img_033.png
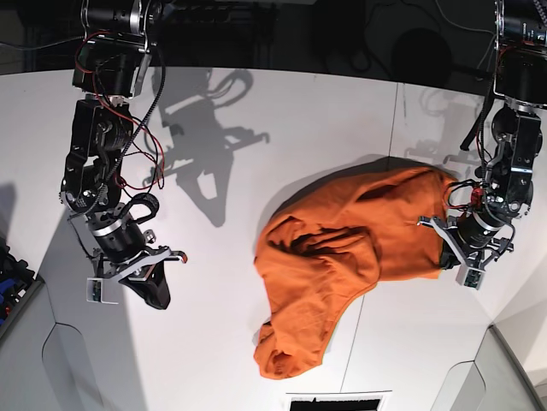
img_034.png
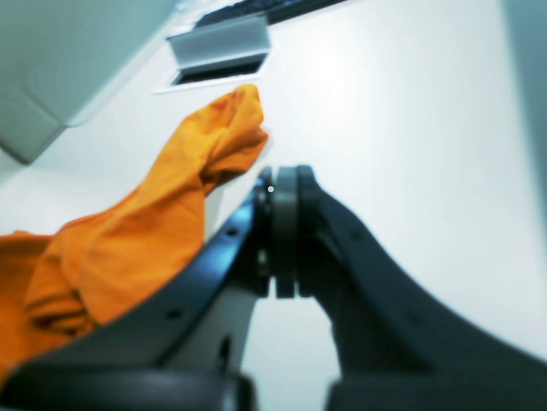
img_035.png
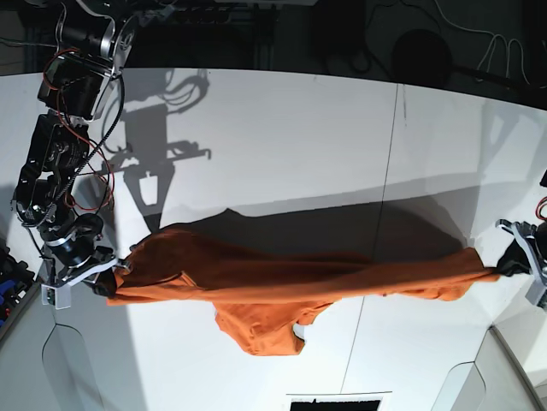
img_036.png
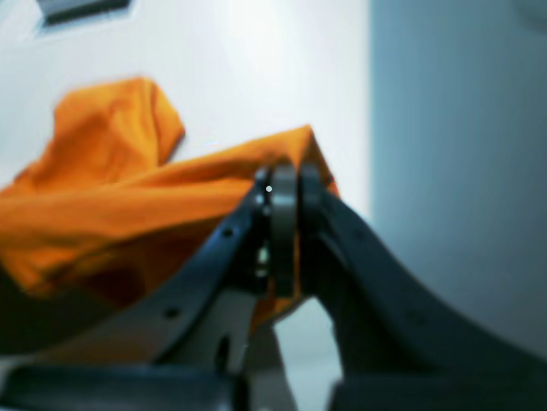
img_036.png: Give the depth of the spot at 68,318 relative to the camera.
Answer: 24.9 cm
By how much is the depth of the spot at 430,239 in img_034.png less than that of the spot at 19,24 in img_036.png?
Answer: 31.6 cm
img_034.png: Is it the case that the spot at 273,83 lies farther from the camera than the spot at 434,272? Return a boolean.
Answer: true
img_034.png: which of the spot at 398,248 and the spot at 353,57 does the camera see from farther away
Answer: the spot at 353,57
